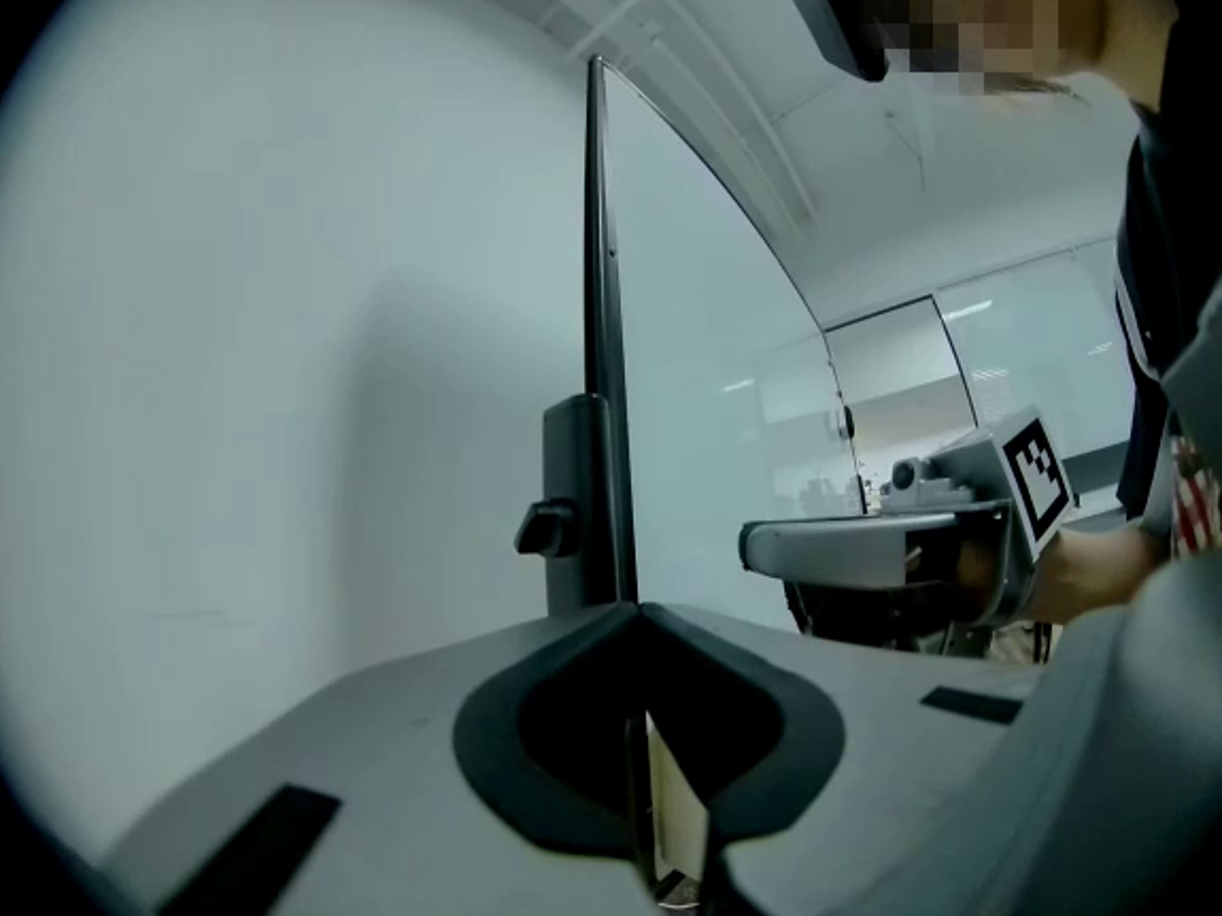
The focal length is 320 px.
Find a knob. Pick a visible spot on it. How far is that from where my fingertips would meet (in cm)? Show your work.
Where the fingertips would meet: at (657, 590), depth ≈ 11.0 cm
Knob: at (553, 530), depth ≈ 12.2 cm
Forward = object depth - fingertip depth = 12.2 - 11.0 = 1.2 cm
Right of the fingertips ≈ -4.0 cm
Down from the fingertips ≈ -1.9 cm
Total distance = √(forward² + right² + down²) = √(1.2² + (-4.0)² + (-1.9)²) = 4.6 cm
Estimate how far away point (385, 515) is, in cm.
31.9
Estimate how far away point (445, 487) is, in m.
0.379
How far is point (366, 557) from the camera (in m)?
0.292
